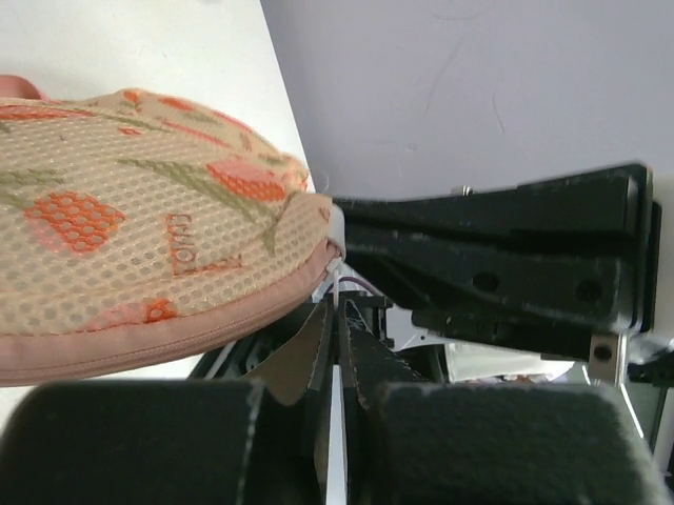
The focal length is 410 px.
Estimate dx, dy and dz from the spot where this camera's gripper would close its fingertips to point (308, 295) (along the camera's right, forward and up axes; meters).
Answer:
(-0.008, -0.020, 0.006)

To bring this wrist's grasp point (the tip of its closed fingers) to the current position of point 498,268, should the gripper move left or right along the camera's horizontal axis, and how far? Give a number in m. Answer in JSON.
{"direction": "right", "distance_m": 0.060}

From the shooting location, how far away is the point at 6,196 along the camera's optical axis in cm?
9.9

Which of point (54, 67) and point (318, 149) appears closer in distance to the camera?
point (54, 67)

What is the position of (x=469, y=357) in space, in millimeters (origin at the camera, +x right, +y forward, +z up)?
(144, 457, -109)

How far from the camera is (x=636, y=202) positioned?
141 mm

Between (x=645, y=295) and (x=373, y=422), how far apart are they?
14.1 cm

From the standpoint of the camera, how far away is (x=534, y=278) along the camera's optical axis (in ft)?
0.473

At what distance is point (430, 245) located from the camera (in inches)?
6.27

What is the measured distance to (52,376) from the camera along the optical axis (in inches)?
3.46

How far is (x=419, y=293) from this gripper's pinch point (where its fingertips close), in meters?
0.043

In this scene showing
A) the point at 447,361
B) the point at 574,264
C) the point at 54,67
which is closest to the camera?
the point at 574,264

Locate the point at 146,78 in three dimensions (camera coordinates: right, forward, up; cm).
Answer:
(-17.2, 36.6, 16.2)

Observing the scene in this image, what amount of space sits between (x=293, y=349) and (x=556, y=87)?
2.137ft

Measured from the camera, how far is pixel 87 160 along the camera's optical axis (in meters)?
0.117

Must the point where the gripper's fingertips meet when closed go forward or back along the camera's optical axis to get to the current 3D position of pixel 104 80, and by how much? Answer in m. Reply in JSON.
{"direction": "forward", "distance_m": 0.174}

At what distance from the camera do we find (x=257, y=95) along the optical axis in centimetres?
55.2

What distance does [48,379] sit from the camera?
0.088 metres

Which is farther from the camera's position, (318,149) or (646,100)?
(318,149)

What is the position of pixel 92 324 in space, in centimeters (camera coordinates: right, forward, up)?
(-5.4, 9.0, -1.4)

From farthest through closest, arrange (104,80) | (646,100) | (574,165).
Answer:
(574,165), (646,100), (104,80)

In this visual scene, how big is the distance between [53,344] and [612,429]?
9.7cm

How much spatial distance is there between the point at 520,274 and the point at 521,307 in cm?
1.2

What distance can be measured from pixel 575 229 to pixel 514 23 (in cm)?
55.2

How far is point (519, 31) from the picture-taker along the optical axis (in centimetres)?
56.8

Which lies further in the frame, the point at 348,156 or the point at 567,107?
the point at 348,156

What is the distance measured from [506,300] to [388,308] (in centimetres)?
32.9
